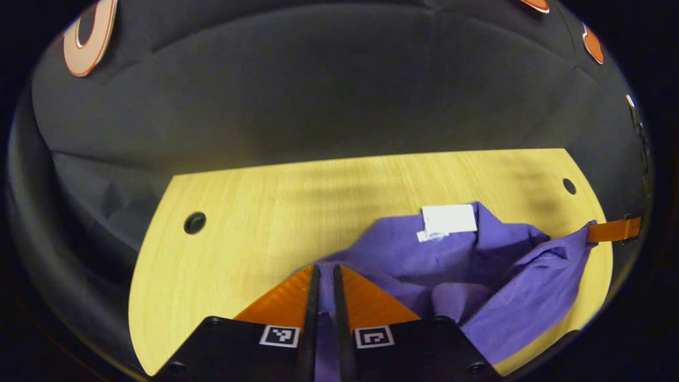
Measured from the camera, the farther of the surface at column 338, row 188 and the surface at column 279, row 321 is the surface at column 338, row 188.
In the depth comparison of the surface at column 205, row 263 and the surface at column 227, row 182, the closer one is the surface at column 205, row 263.
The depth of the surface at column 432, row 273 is 28 cm.
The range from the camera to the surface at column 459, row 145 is 39 cm.
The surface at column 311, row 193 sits 40 cm from the camera.
